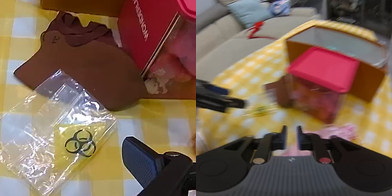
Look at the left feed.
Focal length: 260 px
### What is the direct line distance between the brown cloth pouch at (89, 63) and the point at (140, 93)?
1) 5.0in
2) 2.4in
2

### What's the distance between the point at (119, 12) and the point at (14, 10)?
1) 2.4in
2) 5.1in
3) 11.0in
2

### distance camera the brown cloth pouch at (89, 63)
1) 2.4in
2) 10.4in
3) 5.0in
2

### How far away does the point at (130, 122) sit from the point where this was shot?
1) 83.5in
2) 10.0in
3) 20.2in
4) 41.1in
2

